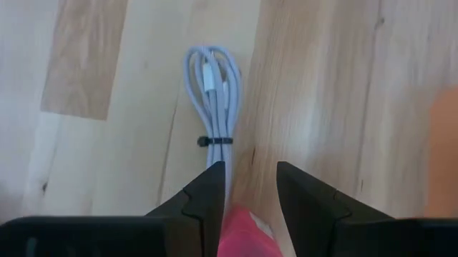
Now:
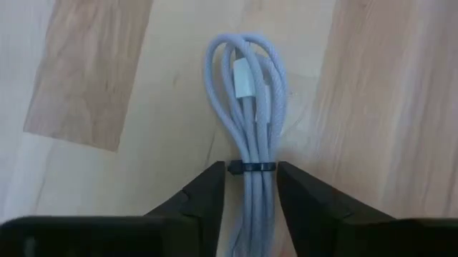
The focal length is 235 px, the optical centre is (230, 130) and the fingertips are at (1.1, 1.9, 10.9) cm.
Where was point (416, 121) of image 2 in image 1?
[329, 91]
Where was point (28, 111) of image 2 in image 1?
[42, 95]
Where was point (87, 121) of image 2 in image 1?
[84, 101]
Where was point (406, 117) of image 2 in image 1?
[321, 88]
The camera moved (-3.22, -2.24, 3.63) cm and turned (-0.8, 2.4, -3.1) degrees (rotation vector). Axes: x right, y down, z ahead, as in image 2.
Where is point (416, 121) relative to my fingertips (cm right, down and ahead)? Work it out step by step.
Same point in image 1: (329, 91)
Lens distortion: small
With the camera's turn undone = (329, 91) rotated by (0.8, -2.4, 3.1) degrees = (320, 93)
Disparity in x = 320 − 416 = -96 px
Pixels from centre = 320 − 230 = 90 px
Depth = (focal length × move right − pixels from centre × move ahead) / disparity = (235 × (-3.22) − 90 × 3.63) / (-96) = (-756.7 − 326.7) / (-96) = -1083.4 / (-96) = 11.3 cm
Right of the camera ≈ 9.1 cm
Down from the camera ≈ -0.5 cm
From the fingertips = (right, down, depth) − fingertips = (9.1, -0.5, 11.3) − (1.1, 1.9, 10.9) = (8.0, -2.4, 0.4) cm
Is that point where the fingertips would close? no
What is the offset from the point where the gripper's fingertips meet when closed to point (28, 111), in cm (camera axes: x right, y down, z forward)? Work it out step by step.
Same point in image 1: (42, 95)
Lens distortion: small
With the camera's turn undone = (42, 95) rotated by (0.8, -2.4, 3.1) degrees = (27, 80)
Disparity in y = 80 − 111 = -31 px
Pixels from centre = 80 − 130 = -50 px
Depth = (focal length × move down − pixels from centre × move ahead) / disparity = (235 × (-2.24) − (-50) × 3.63) / (-31) = (-526.4 − (-181.5)) / (-31) = -344.9 / (-31) = 11.1 cm
Right of the camera ≈ -9.7 cm
Down from the camera ≈ -0.9 cm
From the fingertips = (right, down, depth) − fingertips = (-9.7, -0.9, 11.1) − (1.1, 1.9, 10.9) = (-10.8, -2.8, 0.2) cm
Is that point where the fingertips would close? no
